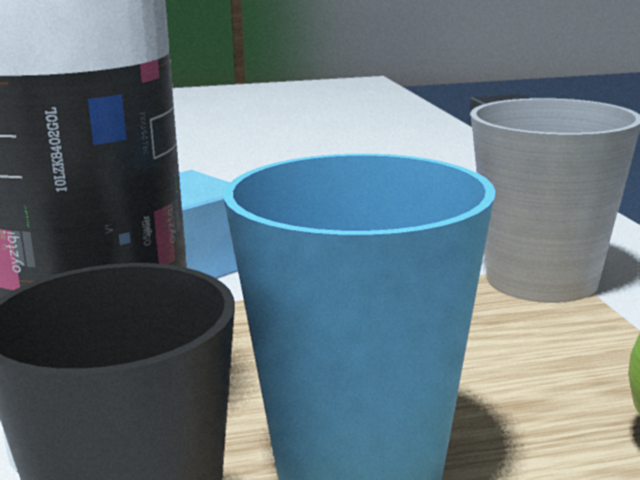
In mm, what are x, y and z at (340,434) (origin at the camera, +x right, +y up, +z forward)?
(7, -63, 274)

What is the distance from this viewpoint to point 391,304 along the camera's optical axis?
0.825 feet

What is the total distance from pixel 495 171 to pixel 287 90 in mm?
627

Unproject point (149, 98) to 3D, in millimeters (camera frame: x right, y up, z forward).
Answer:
(-56, 47, 280)

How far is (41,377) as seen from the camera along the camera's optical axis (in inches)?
8.25

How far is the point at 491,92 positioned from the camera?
4794 millimetres

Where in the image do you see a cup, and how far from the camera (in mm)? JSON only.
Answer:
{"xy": [359, 306], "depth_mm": 251}

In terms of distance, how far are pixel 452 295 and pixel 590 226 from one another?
19.7cm

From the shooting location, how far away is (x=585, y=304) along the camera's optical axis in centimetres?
44.8

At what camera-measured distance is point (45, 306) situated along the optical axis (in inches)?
10.37

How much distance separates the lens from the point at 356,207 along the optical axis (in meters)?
0.325

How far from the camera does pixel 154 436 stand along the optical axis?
222mm

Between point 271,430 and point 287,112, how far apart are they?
0.647m

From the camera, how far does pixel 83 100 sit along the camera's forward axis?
264 mm

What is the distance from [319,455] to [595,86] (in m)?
4.975

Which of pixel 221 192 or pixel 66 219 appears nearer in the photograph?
pixel 66 219

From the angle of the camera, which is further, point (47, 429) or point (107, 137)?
point (107, 137)

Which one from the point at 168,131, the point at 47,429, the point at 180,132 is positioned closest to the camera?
the point at 47,429
